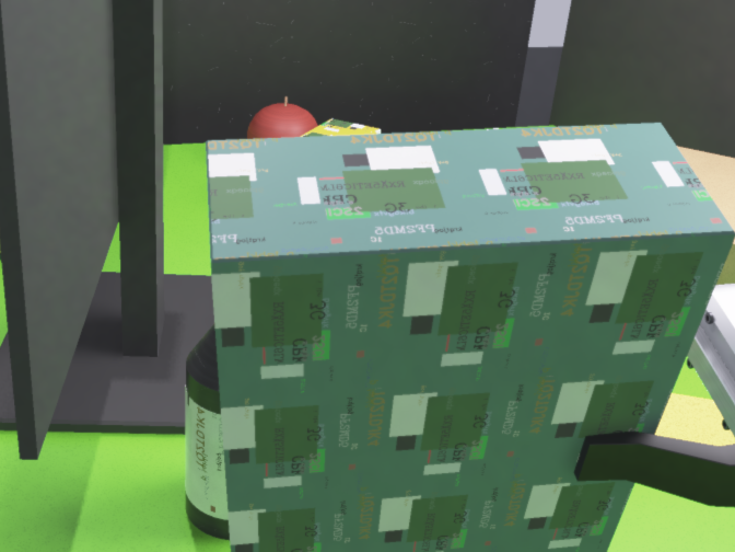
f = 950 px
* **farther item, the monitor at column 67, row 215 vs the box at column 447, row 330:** The monitor.
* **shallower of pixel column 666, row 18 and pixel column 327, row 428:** Pixel column 327, row 428.
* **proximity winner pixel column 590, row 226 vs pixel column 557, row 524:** Pixel column 590, row 226.
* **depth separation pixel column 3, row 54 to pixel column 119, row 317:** 403 millimetres.
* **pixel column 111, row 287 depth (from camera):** 785 millimetres.
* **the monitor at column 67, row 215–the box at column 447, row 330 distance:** 245 millimetres.
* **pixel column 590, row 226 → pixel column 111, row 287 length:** 568 millimetres.
